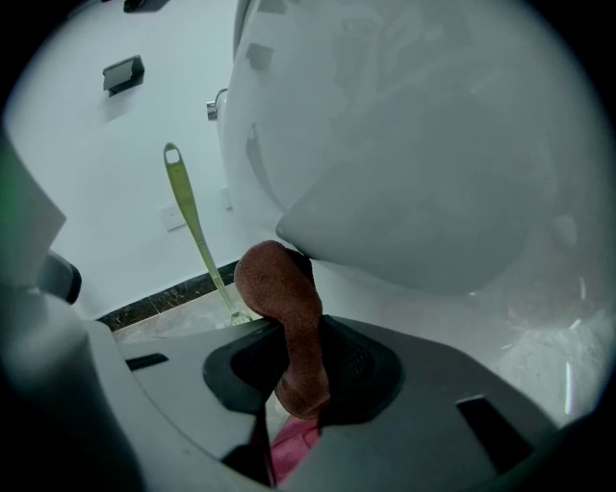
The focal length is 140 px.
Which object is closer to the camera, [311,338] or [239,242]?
[311,338]

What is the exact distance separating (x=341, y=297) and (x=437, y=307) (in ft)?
0.350

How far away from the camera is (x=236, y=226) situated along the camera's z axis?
1.893 ft

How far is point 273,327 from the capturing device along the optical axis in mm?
79

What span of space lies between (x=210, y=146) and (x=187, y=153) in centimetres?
9.6

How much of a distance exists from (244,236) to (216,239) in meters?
0.122

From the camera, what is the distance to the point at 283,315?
0.277 ft

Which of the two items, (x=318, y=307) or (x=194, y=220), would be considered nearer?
(x=318, y=307)

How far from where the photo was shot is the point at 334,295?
181 mm

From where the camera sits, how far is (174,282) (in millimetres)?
469

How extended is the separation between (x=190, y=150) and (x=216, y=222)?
0.315m

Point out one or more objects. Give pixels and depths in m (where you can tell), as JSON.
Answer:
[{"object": "toilet", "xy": [404, 144]}, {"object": "cloth", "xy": [280, 288], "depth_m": 0.090}]

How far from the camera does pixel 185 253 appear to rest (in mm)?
481

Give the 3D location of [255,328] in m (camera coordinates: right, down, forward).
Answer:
(-0.030, 0.049, 0.076)

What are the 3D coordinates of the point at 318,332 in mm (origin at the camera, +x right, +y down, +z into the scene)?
(7, 58, 87)

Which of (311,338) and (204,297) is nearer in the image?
(311,338)

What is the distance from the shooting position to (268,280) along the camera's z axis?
0.298ft

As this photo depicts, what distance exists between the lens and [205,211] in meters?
0.500
